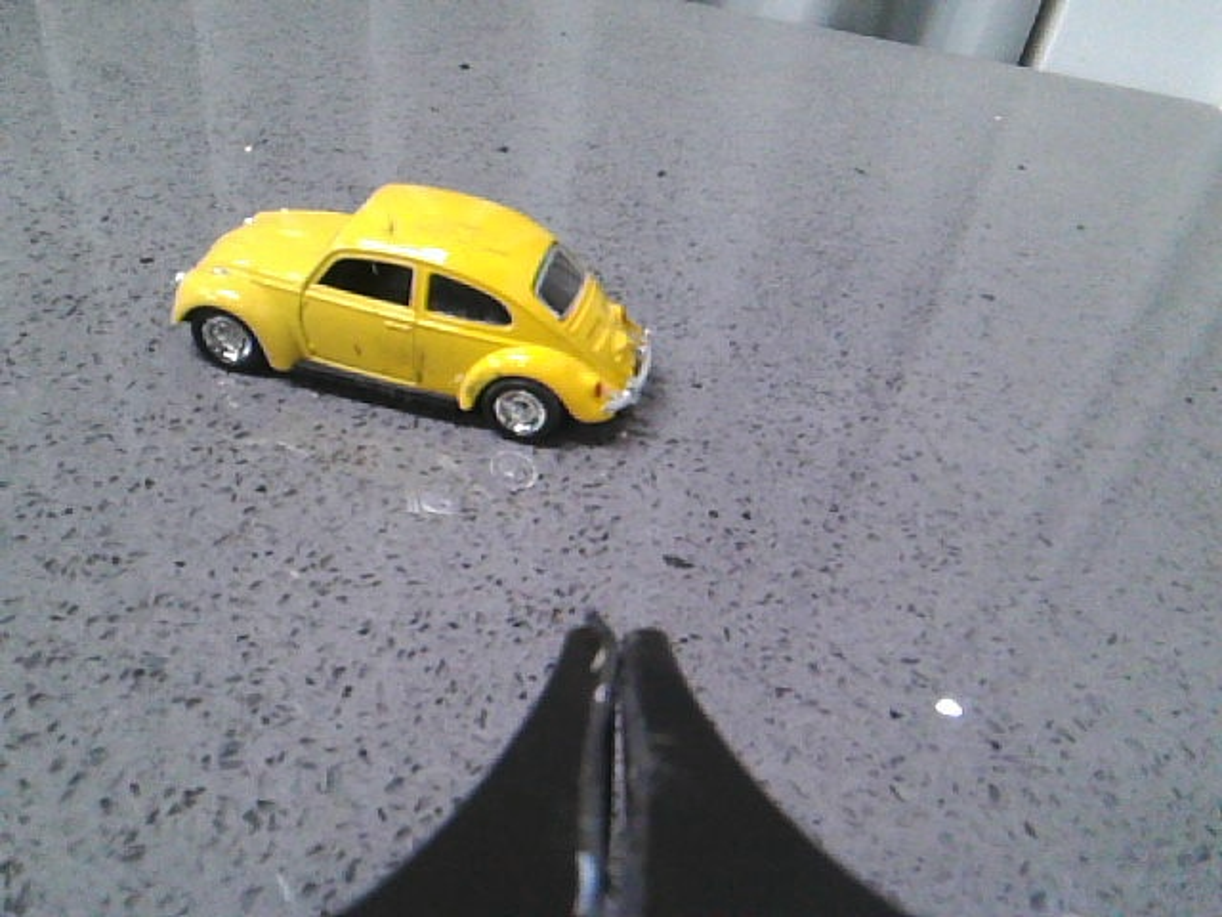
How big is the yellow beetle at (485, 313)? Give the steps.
Actual size ≈ 10.3 cm
Opposite edges: (213, 248), (651, 354)
Size in the image = √((651 − 213)² + (354 − 248)²) = 451 px
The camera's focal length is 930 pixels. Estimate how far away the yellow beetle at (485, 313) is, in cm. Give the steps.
Distance from the camera = focal length × actual size / size in the image = 930 × 10.3 / 451 = 21.2 cm
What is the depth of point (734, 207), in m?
0.338
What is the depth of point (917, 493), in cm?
22.0
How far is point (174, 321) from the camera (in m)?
0.212
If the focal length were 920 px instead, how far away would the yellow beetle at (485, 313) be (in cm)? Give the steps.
Distance from the camera = focal length × actual size / size in the image = 920 × 10.3 / 451 = 21.0 cm
